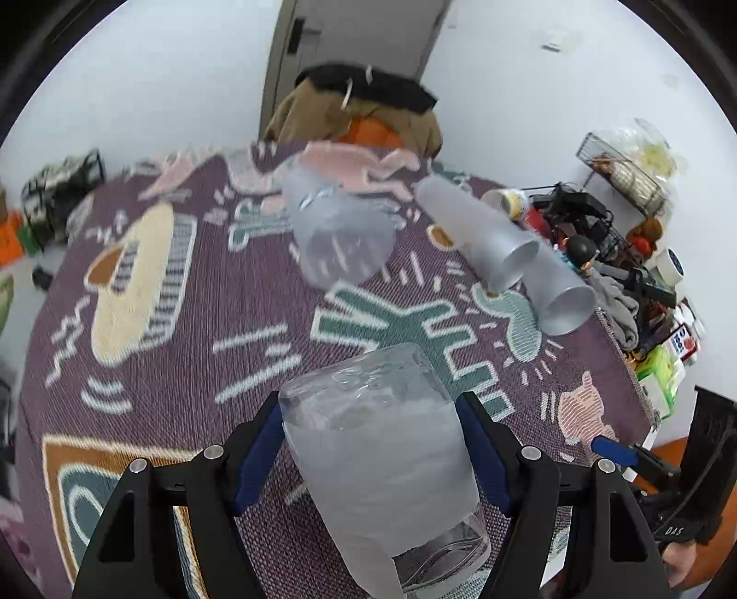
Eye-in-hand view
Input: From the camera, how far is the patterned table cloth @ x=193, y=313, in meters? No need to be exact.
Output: 0.21 meters
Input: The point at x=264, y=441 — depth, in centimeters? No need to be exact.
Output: 8 centimeters
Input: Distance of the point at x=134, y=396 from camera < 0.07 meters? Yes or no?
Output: no
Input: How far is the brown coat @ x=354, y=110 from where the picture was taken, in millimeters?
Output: 805 millimeters
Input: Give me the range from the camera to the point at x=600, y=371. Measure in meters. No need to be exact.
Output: 0.31 meters
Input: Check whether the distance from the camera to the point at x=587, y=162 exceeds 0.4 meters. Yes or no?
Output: yes
